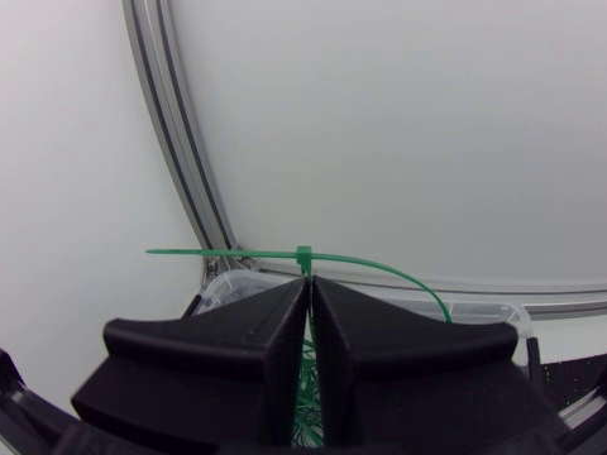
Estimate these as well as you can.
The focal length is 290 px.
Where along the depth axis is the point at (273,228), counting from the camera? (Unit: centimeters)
It's roughly 42.0 centimeters from the lens.
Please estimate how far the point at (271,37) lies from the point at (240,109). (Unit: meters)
About 0.096 meters, straight-line.
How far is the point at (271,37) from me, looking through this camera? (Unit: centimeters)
24.7 centimeters or so.
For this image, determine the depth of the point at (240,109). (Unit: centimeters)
That's 31.3 centimeters.
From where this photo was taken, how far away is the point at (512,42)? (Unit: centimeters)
Its depth is about 17.1 centimeters.
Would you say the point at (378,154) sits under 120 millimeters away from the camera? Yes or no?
no
